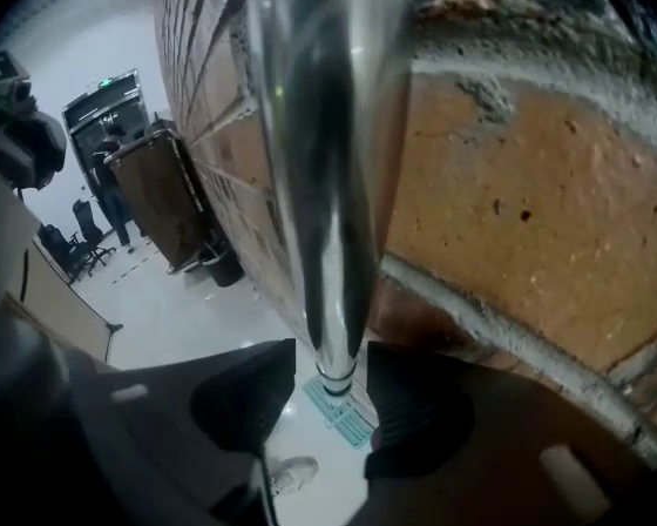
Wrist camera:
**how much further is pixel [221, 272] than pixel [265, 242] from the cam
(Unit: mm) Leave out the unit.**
909

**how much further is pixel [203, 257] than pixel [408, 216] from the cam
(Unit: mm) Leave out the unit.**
1048

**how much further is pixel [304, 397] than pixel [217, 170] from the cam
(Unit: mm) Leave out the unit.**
453

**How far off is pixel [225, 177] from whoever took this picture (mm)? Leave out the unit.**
211

